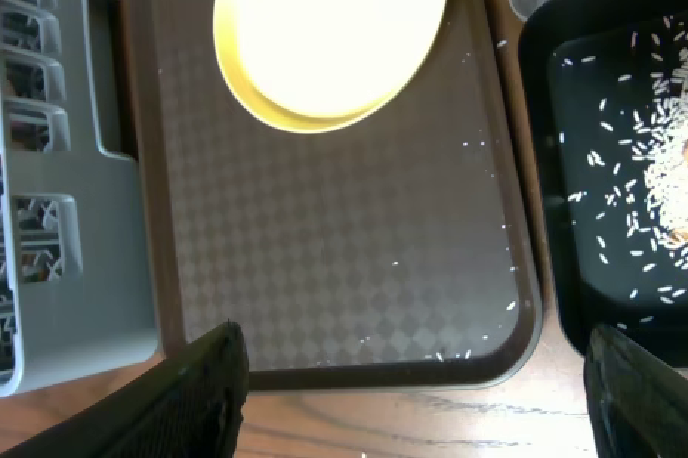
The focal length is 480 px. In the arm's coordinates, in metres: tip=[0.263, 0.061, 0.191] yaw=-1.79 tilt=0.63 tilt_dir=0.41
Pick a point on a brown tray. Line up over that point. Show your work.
Brown tray: pixel (341, 281)
Spot straight below the gripper: (546, 272)
Offset right in the picture ≈ -0.137 m
Offset up in the picture ≈ -0.012 m
Picture right, in the arm's axes = (cos(yaw), sin(yaw)) = (cos(-1.79), sin(-1.79)) = (-0.217, -0.976)
Picture up, in the arm's axes = (-sin(yaw), cos(yaw)) = (0.976, -0.217)
Move = offset right × picture right + offset up × picture up = -0.137 × (-0.217, -0.976) + (-0.012) × (0.976, -0.217) = (0.018, 0.136) m
Goal = tip + move = (0.263, 0.061) + (0.018, 0.136) = (0.281, 0.197) m
Length of the move = √(0.018² + 0.136²) = 0.137 m
Lined up before moving (within 0.02 m)? 0.137 ≥ 0.02, so no
